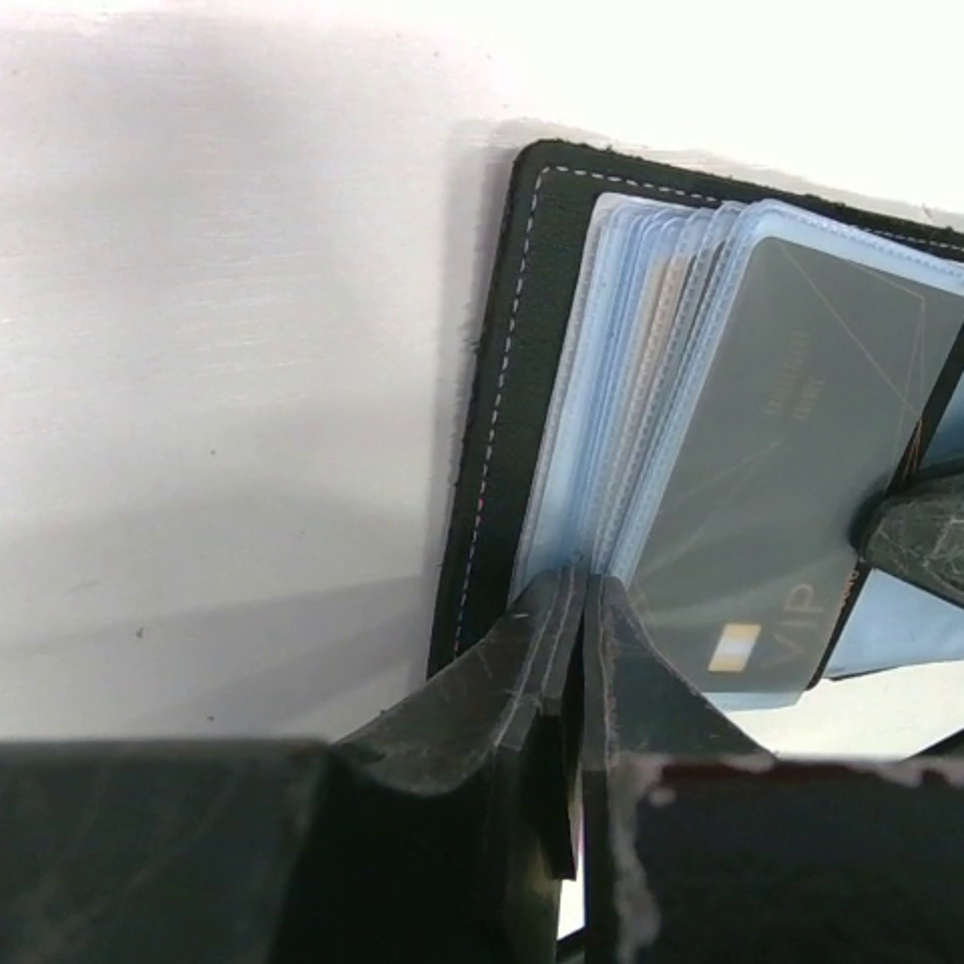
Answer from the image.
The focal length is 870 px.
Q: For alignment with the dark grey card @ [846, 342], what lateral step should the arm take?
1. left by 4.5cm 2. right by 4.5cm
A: 2.
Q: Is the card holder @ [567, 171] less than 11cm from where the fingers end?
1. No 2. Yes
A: 2.
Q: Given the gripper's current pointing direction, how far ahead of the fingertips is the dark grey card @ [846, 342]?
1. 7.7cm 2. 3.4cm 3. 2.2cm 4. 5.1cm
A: 2.
